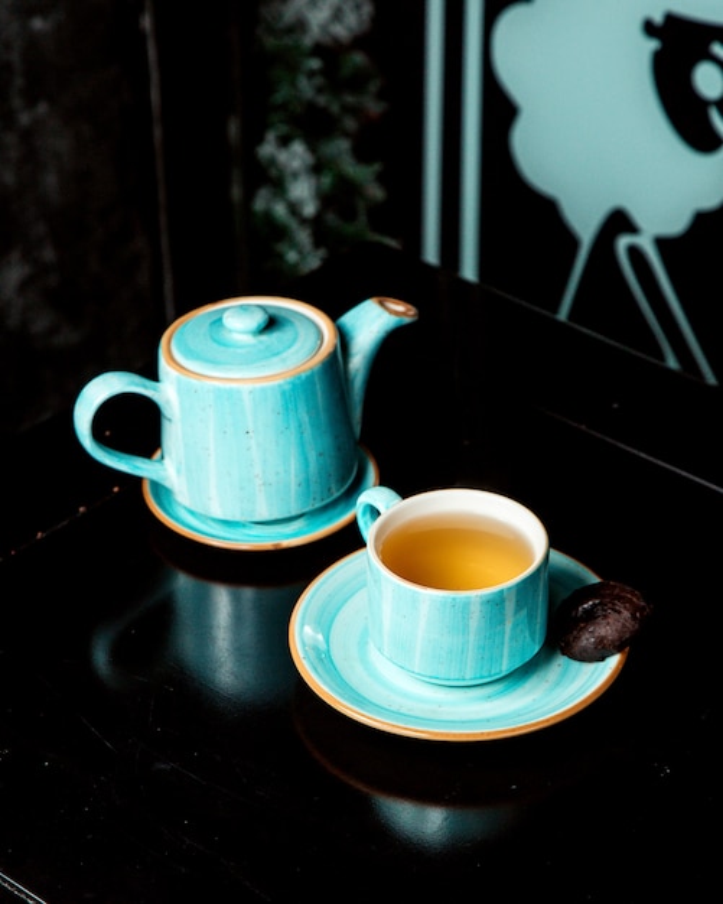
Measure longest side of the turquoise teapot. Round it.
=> 7 inches
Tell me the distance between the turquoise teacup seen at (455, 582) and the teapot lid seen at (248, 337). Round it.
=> 7 inches
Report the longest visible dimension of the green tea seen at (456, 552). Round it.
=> 3 inches
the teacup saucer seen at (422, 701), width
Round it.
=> 6 inches
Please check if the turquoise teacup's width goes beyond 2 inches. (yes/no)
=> yes
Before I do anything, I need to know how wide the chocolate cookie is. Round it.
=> 2 inches
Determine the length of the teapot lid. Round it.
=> 3 inches
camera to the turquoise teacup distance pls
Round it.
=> 36 inches
